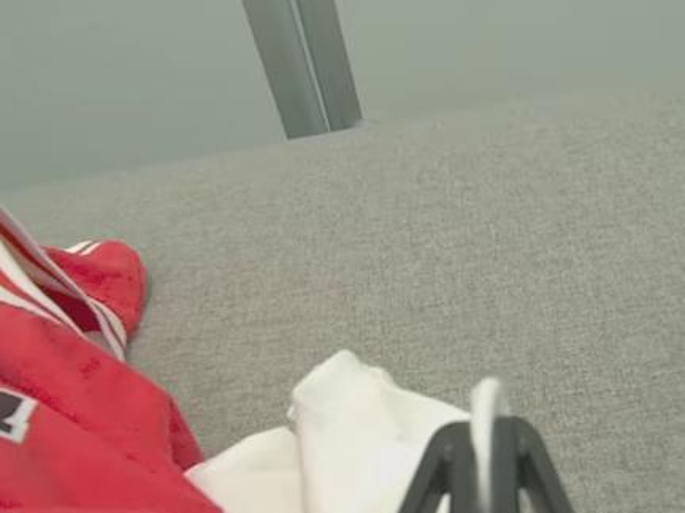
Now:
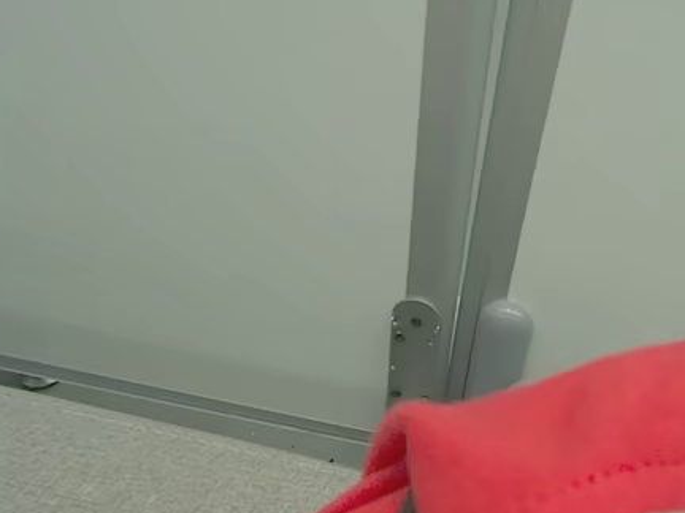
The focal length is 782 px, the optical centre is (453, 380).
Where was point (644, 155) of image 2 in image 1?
out of view
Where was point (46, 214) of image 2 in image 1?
[38, 173]
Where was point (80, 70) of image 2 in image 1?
[25, 38]
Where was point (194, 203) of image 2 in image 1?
[139, 114]
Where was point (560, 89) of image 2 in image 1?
out of view
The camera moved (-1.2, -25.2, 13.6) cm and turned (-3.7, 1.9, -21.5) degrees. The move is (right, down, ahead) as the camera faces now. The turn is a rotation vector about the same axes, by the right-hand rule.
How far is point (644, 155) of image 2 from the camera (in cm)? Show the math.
Same point in image 1: out of view, so can't triangulate
Depth by eye ≈ 46.9 cm
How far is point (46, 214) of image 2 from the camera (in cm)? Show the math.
Same point in image 1: (38, 173)
Lens distortion: small
With the camera's turn undone = (38, 173) rotated by (3.7, -1.9, 21.5) degrees = (113, -35)
Shift in y = -35 - 214 = -249 px
Pixels from centre = -35 - 380 = -415 px
Depth = (focal length * move down - pixels from centre * move ahead) / shift = (782 * (-25.2) - (-415) * 13.6) / (-249) = (-19706.4 - (-5644)) / (-249) = -14062.4 / (-249) = 56.5 cm
